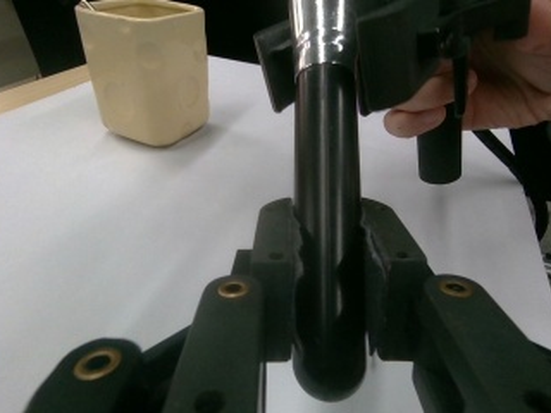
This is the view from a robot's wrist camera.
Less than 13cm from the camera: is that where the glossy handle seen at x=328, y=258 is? Yes.
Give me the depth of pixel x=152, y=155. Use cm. 33.3cm.
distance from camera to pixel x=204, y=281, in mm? 221mm.
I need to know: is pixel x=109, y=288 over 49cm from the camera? No.
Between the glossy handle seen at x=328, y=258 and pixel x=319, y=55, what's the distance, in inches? 2.1in.
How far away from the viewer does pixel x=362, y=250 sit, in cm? 8.4cm.
